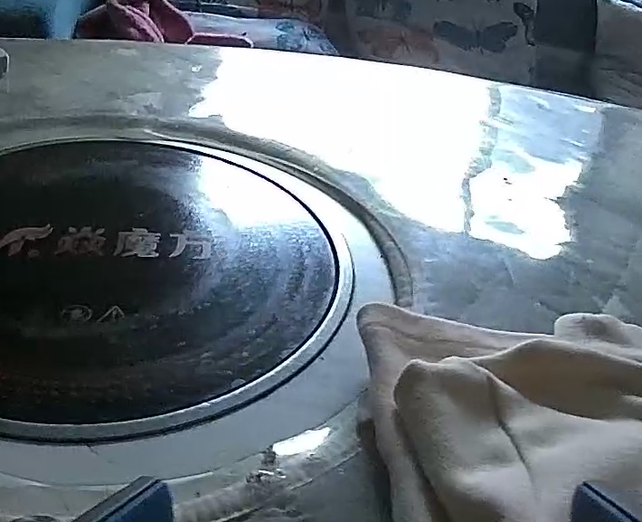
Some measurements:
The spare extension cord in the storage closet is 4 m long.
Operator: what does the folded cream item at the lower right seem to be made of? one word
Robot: Fabric
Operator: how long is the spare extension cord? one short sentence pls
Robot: The spare extension cord is 4 m long.
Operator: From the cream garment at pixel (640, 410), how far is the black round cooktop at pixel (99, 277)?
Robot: about 0.223 m
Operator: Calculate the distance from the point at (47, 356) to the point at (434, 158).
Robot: about 0.292 m
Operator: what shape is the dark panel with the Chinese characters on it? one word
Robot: Round
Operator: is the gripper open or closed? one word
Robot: Open
